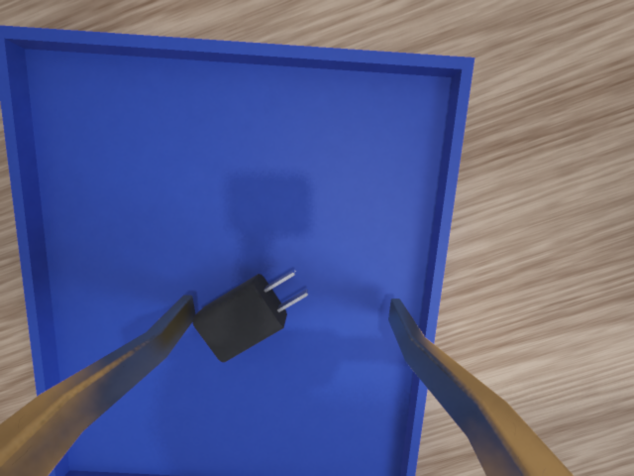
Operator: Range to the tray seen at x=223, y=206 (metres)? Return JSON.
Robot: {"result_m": 0.136}
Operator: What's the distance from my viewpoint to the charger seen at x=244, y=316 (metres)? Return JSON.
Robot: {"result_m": 0.124}
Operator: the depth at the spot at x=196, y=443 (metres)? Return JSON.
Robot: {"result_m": 0.158}
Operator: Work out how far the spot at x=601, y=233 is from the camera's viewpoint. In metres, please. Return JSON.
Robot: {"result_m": 0.141}
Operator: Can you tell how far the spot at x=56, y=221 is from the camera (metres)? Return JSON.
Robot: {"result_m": 0.137}
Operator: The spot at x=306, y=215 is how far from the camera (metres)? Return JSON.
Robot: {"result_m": 0.137}
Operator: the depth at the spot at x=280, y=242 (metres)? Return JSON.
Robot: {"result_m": 0.139}
